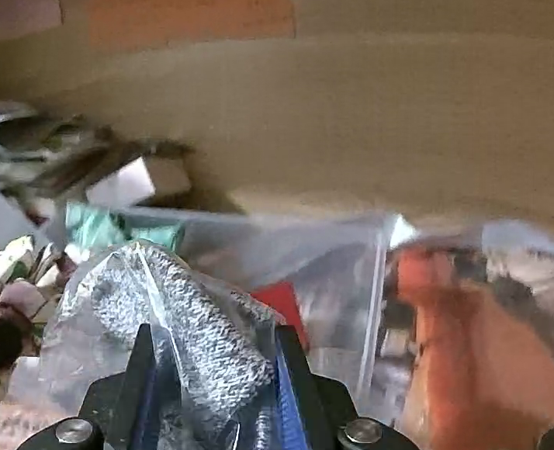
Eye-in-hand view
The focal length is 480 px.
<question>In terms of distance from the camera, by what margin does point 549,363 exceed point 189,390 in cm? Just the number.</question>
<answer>17.0</answer>
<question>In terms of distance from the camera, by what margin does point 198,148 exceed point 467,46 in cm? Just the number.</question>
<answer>11.2</answer>
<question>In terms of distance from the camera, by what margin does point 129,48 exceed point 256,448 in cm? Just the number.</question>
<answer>30.7</answer>
